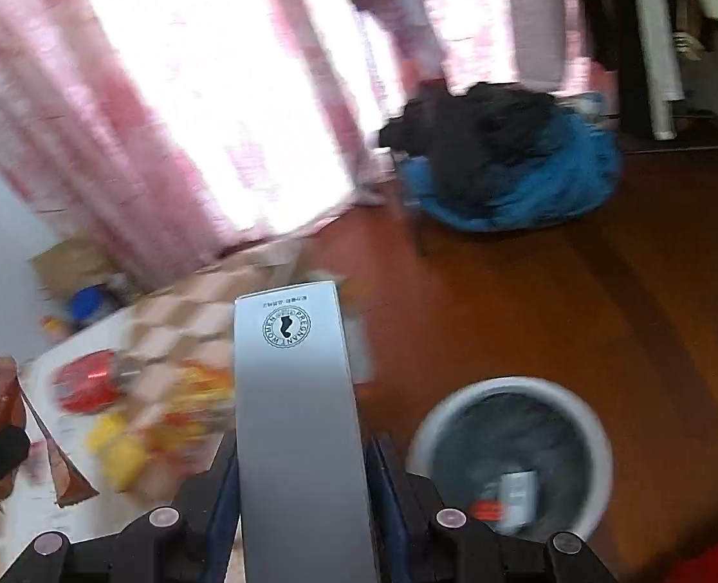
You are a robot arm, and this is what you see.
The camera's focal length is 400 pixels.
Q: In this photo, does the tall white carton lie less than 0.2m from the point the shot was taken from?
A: Yep
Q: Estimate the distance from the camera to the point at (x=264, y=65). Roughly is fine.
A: 0.83m
